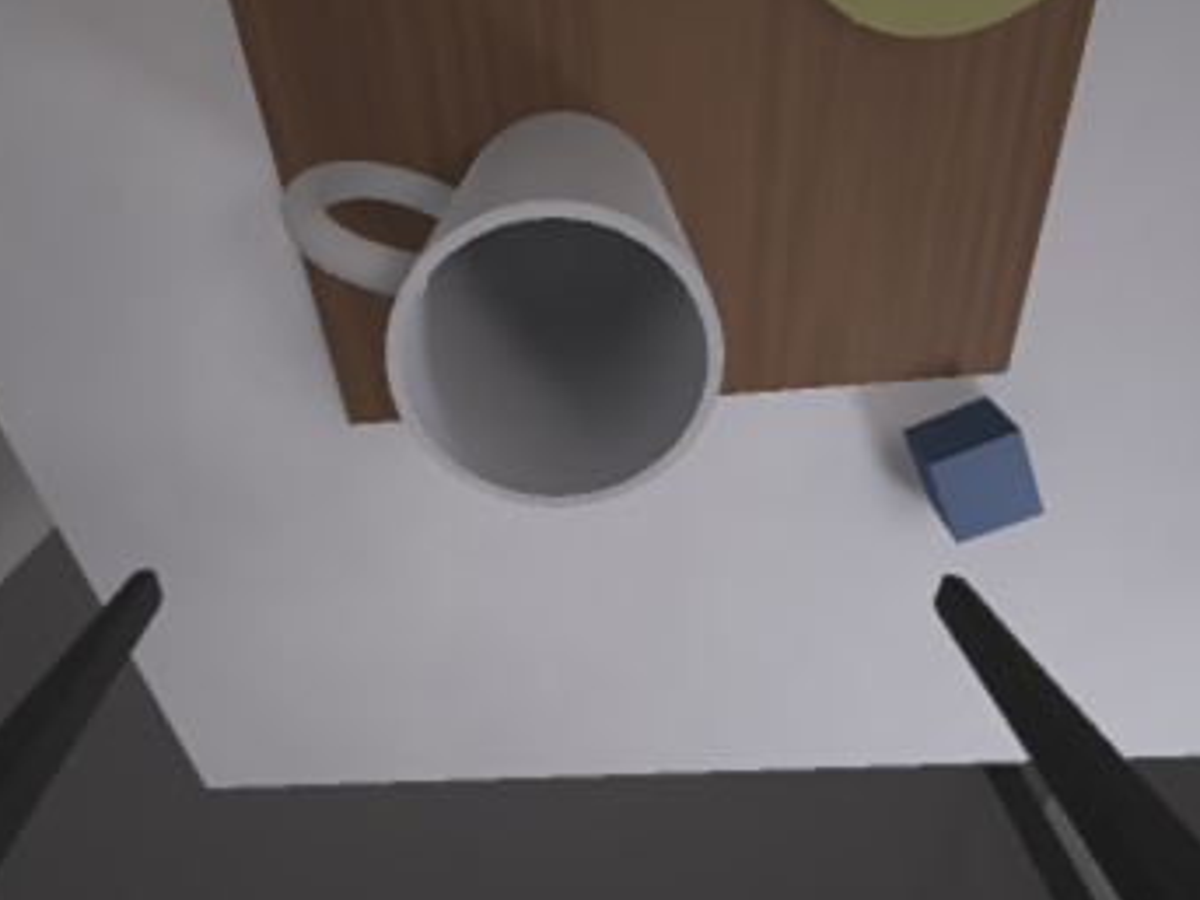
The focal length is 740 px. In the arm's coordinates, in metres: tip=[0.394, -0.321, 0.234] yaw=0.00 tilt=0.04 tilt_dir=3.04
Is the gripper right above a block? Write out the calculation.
Block: pixel (974, 471)
Going straight down, the gripper lands at: (563, 233)
Error right in the picture ~ 0.148 m
Error up in the picture ~ -0.078 m
Picture right, in the arm's axes = (cos(yaw), sin(yaw)) = (cos(0.00), sin(0.00)) = (1.000, 0.000)
Picture up, in the arm's axes = (-sin(yaw), cos(yaw)) = (0.000, 1.000)
Move = error right * picture right + error up * picture up = 0.148 * (1.000, 0.000) + (-0.078) * (0.000, 1.000) = (0.148, -0.078) m
New position = tip + move = (0.394, -0.321) + (0.148, -0.078) = (0.542, -0.399) m
Length of the move = sqrt(0.148**2 + (-0.078)**2) = 0.167 m
Lined up (within 0.02 m)? 0.167 >= 0.02, so no
